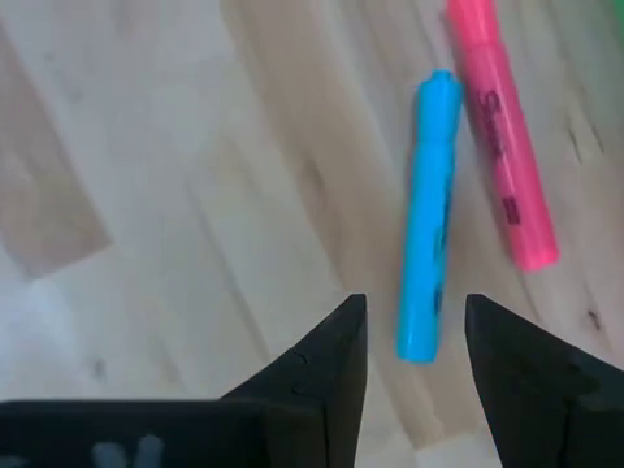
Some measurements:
tool-frame move to the blue plastic marker pen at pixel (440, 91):
right: 0.015 meters / up: 0.051 meters / forward: 0.080 meters
tool tip to the pink Sharpie highlighter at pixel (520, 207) along axis:
0.070 meters
up/down move to align with the pink Sharpie highlighter (tool frame):
up: 0.006 meters
